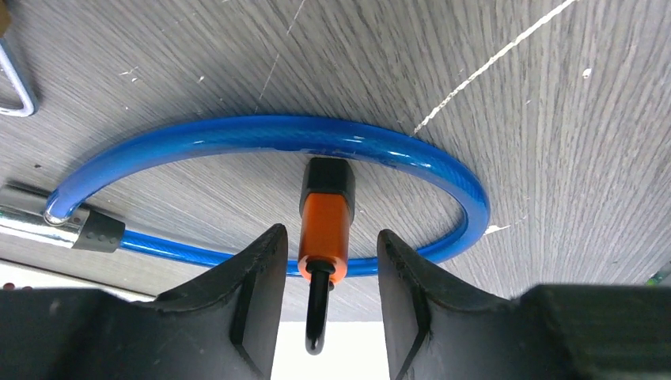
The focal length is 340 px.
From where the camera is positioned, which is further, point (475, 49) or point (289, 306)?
point (289, 306)

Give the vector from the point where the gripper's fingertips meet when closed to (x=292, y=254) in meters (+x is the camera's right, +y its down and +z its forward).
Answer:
(-0.029, 0.028, 0.104)

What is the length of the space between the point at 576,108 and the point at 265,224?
162 mm

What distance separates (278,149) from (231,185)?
0.058 metres

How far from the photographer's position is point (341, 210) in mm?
128

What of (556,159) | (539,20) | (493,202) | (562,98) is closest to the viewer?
(539,20)

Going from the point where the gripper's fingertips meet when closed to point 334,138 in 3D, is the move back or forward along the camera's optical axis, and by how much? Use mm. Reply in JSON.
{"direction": "back", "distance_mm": 33}

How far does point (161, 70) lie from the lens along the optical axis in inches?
4.13

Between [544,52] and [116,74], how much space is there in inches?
4.97

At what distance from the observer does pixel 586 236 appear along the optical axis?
19.2 centimetres

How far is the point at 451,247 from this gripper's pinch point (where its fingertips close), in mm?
86

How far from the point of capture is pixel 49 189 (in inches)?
7.26

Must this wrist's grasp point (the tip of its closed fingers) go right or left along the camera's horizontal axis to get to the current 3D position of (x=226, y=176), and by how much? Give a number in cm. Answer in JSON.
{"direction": "left", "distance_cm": 4.8}

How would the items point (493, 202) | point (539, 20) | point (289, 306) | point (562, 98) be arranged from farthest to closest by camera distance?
point (289, 306), point (493, 202), point (562, 98), point (539, 20)

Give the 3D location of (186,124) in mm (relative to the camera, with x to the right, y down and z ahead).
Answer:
(-52, -24, 120)

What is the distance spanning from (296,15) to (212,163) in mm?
85

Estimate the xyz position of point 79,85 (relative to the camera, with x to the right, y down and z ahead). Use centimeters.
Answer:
(-8.5, -3.5, 11.3)

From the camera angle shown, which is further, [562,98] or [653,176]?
[653,176]

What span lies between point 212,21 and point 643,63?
0.116 m

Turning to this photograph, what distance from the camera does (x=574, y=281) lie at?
0.887ft

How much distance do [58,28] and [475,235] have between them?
0.184m

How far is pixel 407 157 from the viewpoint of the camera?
0.399 feet

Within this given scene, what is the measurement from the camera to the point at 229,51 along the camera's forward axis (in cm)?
9.7

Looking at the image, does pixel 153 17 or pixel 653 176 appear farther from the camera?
pixel 653 176

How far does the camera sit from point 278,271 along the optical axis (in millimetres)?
123

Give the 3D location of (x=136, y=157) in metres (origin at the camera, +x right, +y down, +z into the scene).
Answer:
(-0.075, -0.013, 0.128)

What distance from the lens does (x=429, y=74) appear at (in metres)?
0.099
